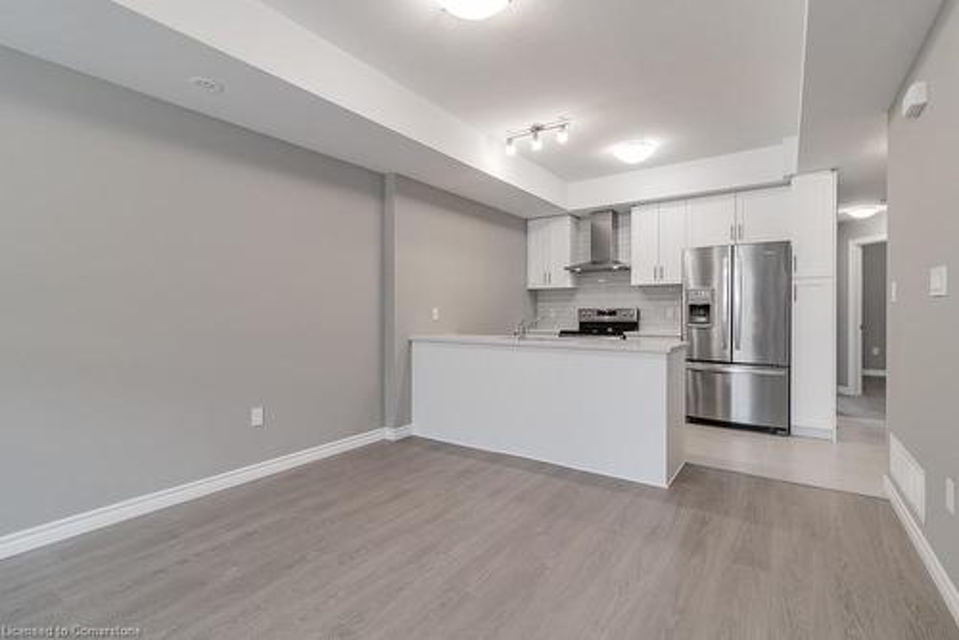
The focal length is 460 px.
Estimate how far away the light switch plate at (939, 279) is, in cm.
192.1
